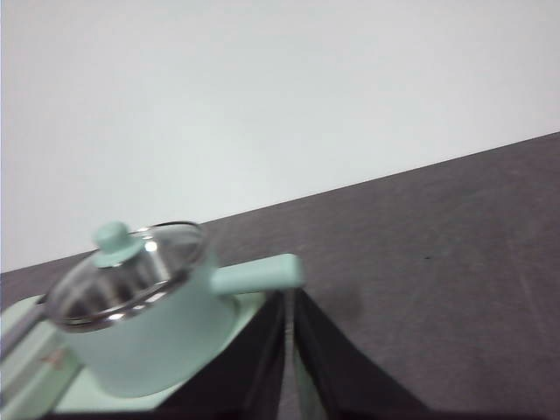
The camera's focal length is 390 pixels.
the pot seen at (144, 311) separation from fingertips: 236 millimeters.
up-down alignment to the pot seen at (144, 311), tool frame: 122 millimeters down.
